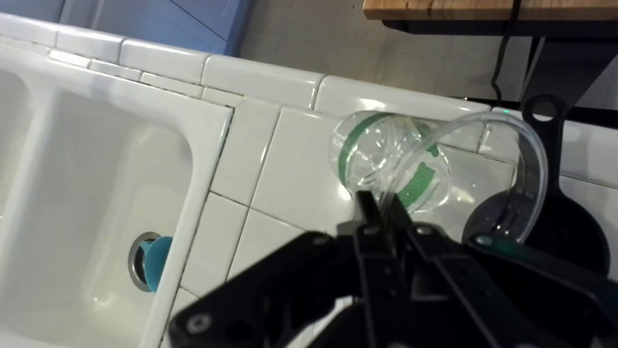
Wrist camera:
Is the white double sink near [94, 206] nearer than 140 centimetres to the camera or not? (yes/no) Yes.
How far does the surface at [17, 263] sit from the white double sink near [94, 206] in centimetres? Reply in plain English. Approximately 14.8 centimetres.
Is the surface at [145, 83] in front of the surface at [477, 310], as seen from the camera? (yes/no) No.
